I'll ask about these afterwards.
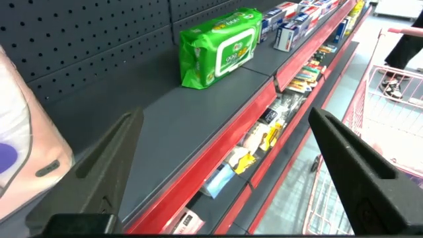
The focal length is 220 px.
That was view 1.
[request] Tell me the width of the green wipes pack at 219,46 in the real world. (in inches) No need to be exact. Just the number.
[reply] 4
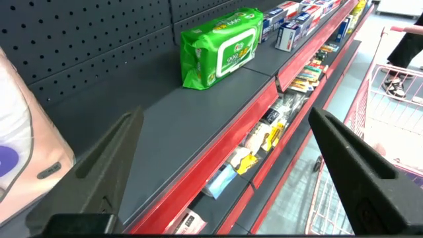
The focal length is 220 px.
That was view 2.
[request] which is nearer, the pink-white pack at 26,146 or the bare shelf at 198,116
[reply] pink-white pack
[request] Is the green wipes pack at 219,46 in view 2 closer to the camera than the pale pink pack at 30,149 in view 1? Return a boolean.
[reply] False
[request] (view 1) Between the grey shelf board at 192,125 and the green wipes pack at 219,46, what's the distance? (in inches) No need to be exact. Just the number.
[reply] 6
